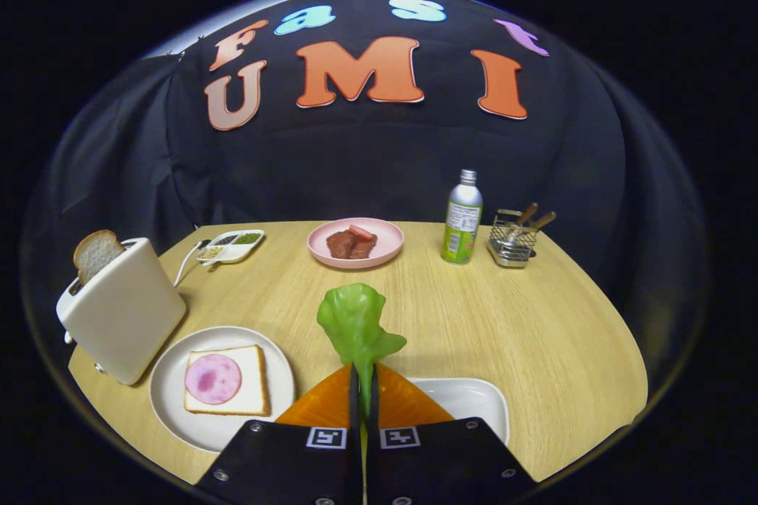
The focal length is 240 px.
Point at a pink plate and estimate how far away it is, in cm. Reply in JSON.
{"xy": [389, 233], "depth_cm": 53.9}
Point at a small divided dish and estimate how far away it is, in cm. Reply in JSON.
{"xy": [238, 249], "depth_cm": 49.7}
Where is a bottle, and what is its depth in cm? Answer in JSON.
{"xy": [465, 200], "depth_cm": 36.5}
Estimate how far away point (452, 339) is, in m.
0.282
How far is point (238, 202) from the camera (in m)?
0.822
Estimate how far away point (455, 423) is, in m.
0.067
